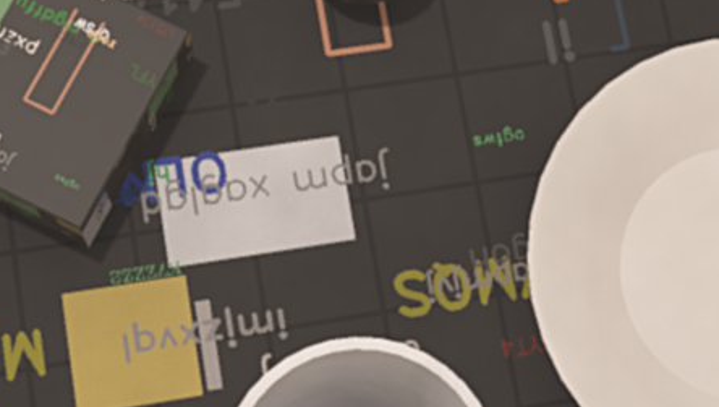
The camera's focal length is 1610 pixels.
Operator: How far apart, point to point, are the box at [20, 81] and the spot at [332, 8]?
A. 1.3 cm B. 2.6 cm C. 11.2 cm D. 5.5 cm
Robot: C.
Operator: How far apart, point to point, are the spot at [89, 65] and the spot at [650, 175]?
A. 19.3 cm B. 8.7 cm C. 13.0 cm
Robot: A.
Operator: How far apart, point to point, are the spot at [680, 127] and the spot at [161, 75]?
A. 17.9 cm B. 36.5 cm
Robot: A.
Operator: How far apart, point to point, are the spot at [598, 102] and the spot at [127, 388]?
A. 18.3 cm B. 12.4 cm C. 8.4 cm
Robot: A.
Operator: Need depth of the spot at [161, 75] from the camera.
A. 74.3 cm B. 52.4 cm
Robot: B.
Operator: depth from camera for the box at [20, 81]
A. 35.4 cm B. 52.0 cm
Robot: B.
